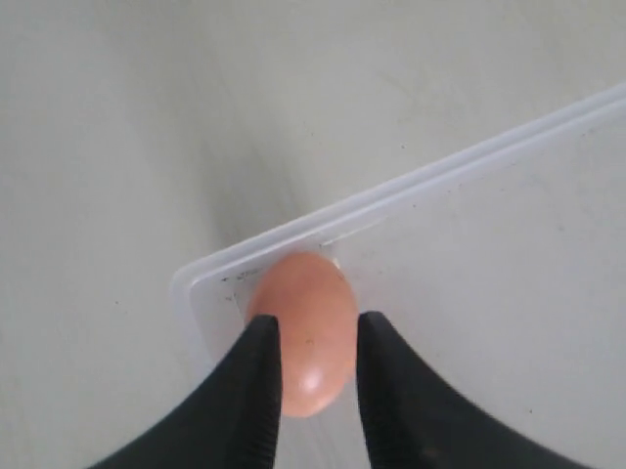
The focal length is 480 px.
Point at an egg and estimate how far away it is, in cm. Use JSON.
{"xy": [303, 290], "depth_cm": 16.4}
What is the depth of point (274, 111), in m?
0.217
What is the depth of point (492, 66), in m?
0.215
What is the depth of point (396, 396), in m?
0.080
